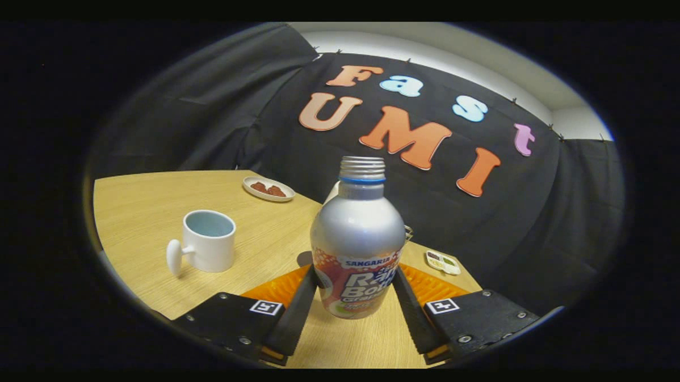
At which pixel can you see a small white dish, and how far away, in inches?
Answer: (268, 189), 29.1 inches
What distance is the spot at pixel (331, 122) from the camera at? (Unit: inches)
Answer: About 36.7 inches.
